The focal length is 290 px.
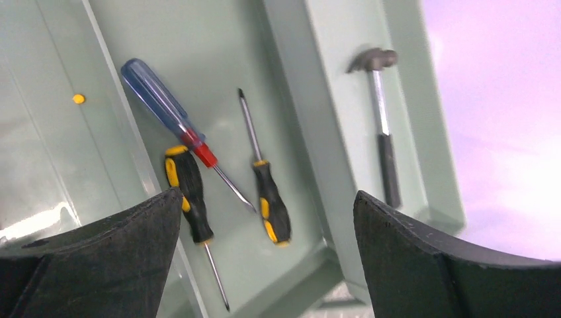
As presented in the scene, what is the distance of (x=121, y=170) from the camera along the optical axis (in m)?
0.323

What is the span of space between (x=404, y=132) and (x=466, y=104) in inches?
15.84

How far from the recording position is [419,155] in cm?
33.2

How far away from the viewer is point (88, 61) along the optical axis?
1.012 feet

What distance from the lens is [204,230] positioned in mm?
239

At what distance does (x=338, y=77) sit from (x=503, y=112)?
0.503 m

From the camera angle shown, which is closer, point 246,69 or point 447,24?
point 246,69

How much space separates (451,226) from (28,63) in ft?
1.584

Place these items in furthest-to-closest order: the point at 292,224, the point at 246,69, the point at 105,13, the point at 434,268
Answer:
the point at 292,224 → the point at 246,69 → the point at 105,13 → the point at 434,268

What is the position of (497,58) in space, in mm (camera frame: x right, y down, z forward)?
(419, -197, 544)

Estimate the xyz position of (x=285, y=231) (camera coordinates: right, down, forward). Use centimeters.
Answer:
(0.6, 6.9, 27.8)

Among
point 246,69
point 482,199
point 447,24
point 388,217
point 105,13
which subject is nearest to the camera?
point 388,217

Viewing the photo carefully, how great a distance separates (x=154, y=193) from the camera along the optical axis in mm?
207

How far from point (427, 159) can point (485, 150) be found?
0.409m

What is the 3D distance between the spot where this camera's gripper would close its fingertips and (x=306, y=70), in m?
0.108

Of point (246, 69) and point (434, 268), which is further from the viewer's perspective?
point (246, 69)

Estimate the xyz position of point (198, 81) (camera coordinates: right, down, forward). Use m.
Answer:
(-0.071, -0.070, 0.251)

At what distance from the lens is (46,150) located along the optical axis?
11.28 inches

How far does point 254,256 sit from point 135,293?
18.6 cm

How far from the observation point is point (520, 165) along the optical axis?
583 millimetres

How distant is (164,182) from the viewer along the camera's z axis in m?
0.226

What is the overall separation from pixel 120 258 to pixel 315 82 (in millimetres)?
166

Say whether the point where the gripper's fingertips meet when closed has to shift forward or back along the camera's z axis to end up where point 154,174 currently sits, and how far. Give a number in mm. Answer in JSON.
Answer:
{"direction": "forward", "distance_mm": 53}

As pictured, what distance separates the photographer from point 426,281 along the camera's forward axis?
7.5 cm

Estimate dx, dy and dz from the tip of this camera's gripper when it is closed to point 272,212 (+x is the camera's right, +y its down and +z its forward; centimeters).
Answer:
(-0.1, 3.2, 12.5)

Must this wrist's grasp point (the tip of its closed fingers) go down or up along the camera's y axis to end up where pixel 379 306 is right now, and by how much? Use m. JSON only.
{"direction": "down", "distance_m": 0.039}

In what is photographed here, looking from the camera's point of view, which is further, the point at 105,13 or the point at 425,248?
the point at 105,13
